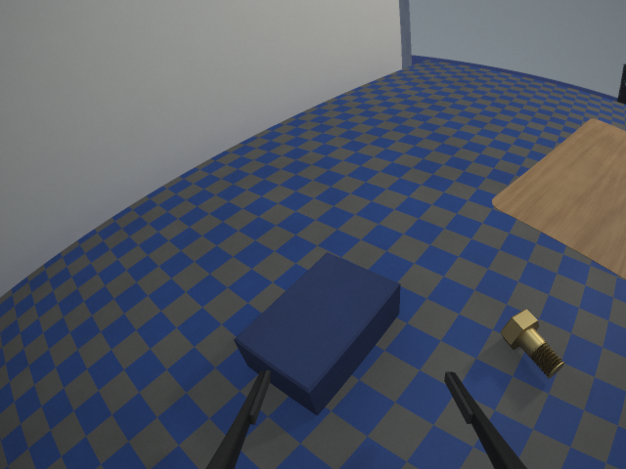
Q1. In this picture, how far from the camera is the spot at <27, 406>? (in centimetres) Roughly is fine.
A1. Close to 17 centimetres.

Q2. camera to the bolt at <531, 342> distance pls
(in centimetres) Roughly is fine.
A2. Around 15 centimetres.

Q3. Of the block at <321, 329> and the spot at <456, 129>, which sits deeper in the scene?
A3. I'd go with the spot at <456, 129>.

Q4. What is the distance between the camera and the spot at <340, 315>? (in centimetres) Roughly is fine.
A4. 17 centimetres or so.

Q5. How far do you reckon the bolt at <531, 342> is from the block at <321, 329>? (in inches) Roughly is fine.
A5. Close to 4 inches.

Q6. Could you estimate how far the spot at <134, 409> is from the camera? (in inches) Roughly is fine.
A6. Somewhere near 7 inches.

